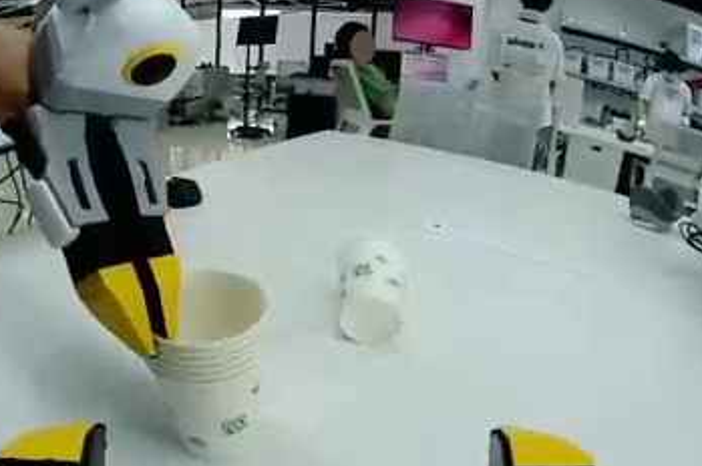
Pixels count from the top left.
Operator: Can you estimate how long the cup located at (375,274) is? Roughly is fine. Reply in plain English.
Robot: The true length of the cup located at (375,274), not its pixel size, is 10 centimetres.
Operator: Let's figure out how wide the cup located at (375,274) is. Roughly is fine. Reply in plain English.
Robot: Side to side, the width of the cup located at (375,274) is about 6 centimetres.
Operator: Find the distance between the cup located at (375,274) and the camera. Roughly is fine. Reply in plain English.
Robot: The distance from the camera to the cup located at (375,274) is 36 centimetres.
